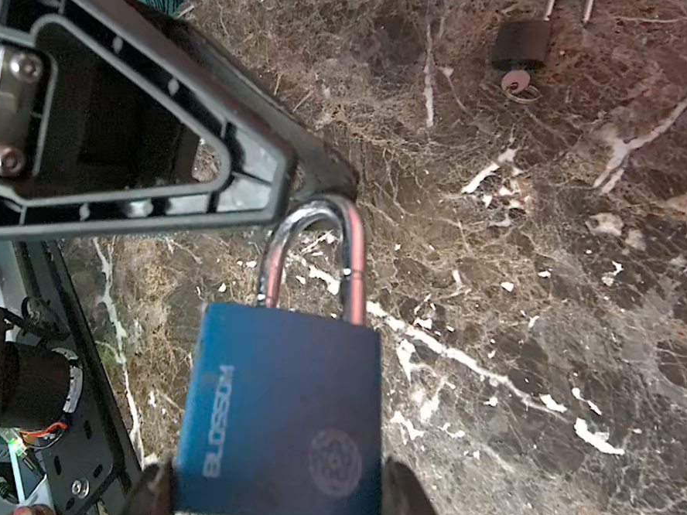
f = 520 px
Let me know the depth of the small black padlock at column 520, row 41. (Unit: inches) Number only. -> 13.6
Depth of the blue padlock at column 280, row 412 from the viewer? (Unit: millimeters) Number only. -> 95
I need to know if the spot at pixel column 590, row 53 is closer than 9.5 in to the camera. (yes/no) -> No
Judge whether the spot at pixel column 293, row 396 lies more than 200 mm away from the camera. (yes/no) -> No
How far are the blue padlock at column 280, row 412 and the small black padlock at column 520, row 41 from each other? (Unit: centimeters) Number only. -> 32.3
